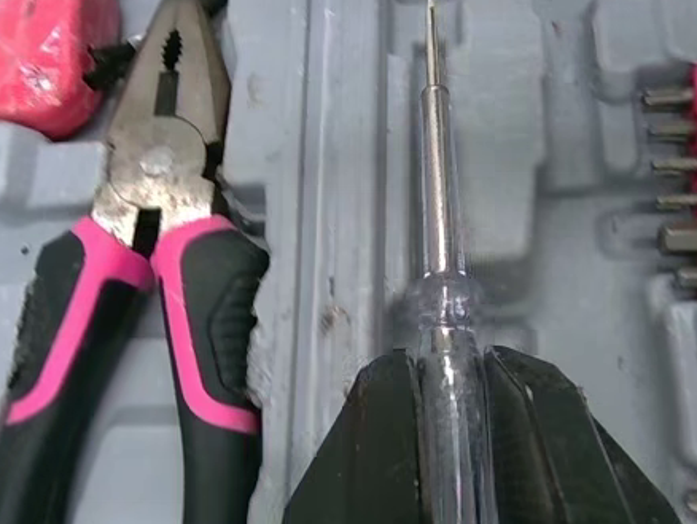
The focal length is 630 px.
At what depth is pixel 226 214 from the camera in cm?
12.7

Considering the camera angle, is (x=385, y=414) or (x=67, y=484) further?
(x=67, y=484)

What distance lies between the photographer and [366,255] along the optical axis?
11.0cm

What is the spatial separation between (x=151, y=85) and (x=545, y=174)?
0.084 metres

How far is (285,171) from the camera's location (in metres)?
0.121

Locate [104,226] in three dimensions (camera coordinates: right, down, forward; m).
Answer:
(-0.048, -0.007, 0.128)

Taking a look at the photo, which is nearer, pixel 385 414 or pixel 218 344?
pixel 385 414

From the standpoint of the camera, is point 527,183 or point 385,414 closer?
point 385,414

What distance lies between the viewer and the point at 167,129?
0.132 metres

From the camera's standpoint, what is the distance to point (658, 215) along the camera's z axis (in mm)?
115

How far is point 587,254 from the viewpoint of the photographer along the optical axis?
0.115 metres

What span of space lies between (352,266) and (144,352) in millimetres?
48

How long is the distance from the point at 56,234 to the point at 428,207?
79 millimetres

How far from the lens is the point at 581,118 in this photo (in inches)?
4.76

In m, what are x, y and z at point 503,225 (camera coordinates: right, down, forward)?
(0.028, -0.006, 0.111)

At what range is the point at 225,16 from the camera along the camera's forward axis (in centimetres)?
14.4

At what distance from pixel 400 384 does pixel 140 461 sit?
63mm

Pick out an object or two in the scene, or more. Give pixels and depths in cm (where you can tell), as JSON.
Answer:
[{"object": "slim see-through screwdriver", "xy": [435, 225]}, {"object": "pink-and-black pliers", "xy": [214, 308], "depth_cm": 11.6}]
